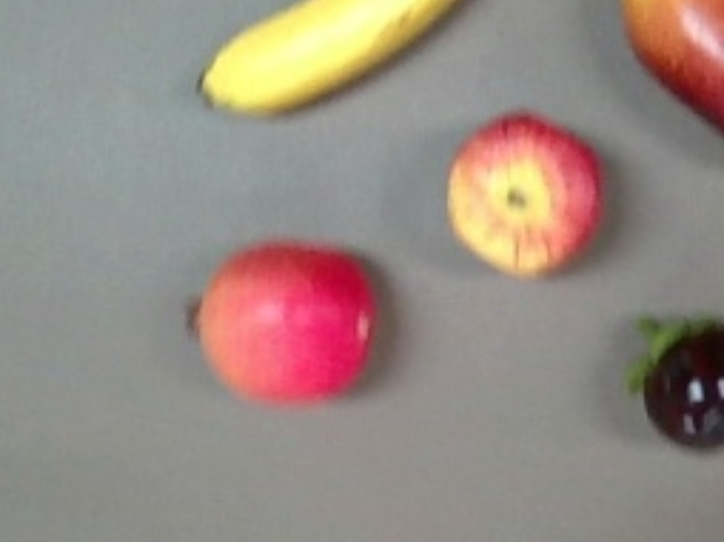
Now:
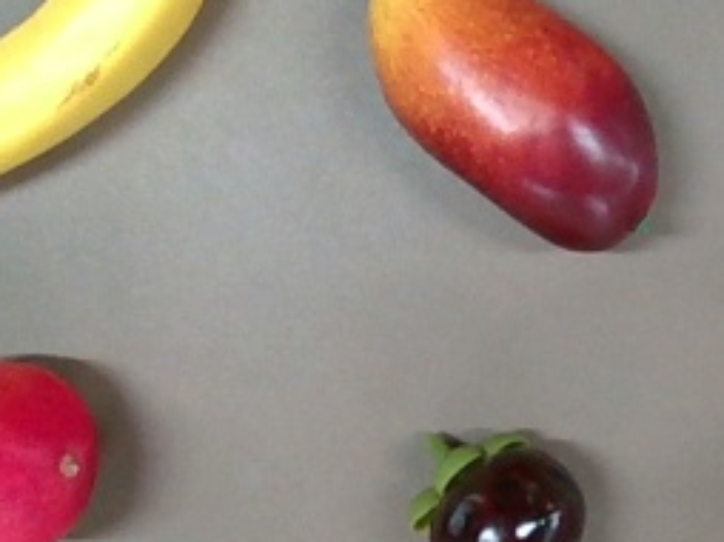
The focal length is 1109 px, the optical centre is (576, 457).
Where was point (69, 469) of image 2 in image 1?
[361, 328]
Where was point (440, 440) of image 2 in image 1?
[646, 323]
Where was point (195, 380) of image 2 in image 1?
[448, 269]
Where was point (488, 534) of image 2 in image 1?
[695, 391]
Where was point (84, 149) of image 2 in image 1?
[374, 79]
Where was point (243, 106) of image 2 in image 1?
[504, 48]
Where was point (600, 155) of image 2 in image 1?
out of view
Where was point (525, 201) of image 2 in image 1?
out of view
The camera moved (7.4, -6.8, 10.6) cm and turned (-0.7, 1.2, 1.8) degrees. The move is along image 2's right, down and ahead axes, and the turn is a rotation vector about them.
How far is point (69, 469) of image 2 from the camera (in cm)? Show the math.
In image 1: (361, 328)
Lens distortion: small
Corrected for the turn = (361, 328) rotated by (0.7, -1.2, -1.8) degrees = (332, 321)
Parallax in x = 332 - 69 = 263 px
Pixels from centre = 332 - 576 = -244 px
Depth = (focal length * move right - pixels from centre * move ahead) / parallax = (1109 * 7.4 - (-244) * 10.6) / 263 = (8206.6 - (-2586.4)) / 263 = 10793 / 263 = 41.0 cm
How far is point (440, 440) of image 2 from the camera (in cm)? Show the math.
In image 1: (646, 323)
Lens distortion: small
Corrected for the turn = (646, 323) rotated by (0.7, -1.2, -1.8) degrees = (618, 308)
Parallax in x = 618 - 440 = 178 px
Pixels from centre = 618 - 576 = 42 px
Depth = (focal length * move right - pixels from centre * move ahead) / parallax = (1109 * 7.4 - 42 * 10.6) / 178 = (8206.6 - 445.2) / 178 = 7761.4 / 178 = 43.6 cm
